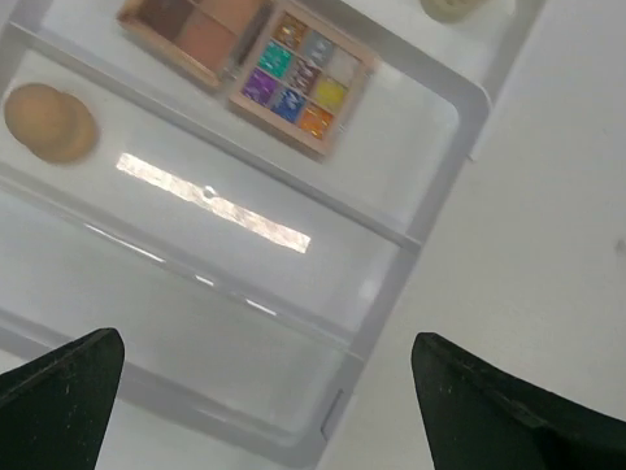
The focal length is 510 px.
When the wrist drifts right in the image from above the colourful palette at column 301, row 73, is it going away from or toward the peach sponge at column 51, row 122? Answer: away from
Suppose you stand behind the camera facing the same way. Which shoulder, left or right, is the peach sponge at column 51, row 122 farther from? Answer: right
A sideways reach starts at the colourful palette at column 301, row 73 and ends at the brown eyeshadow palette at column 198, row 17. Which image direction is that, right or left? Answer: left
